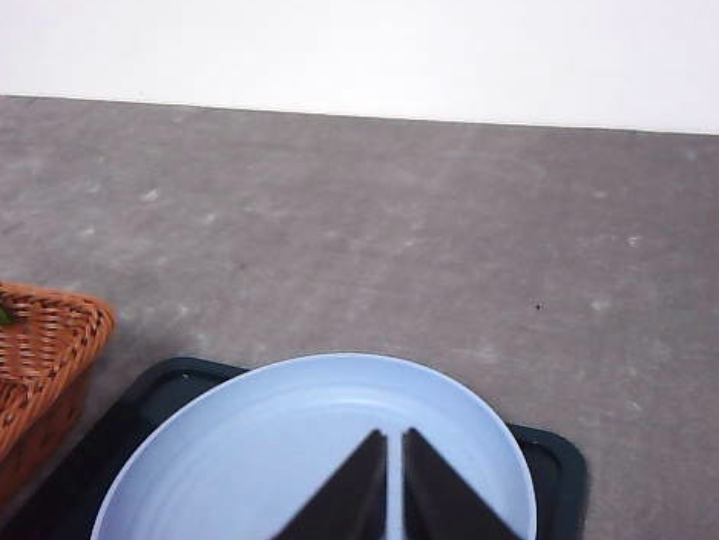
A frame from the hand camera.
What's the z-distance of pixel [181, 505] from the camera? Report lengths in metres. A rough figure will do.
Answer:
0.35 metres
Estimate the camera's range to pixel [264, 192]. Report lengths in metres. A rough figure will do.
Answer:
0.63 metres
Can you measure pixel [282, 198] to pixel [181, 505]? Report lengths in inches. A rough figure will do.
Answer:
13 inches
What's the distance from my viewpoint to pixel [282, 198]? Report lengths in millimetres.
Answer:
616 millimetres
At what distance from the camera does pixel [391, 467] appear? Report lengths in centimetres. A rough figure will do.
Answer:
11 centimetres
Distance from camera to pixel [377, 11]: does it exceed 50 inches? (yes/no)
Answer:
no
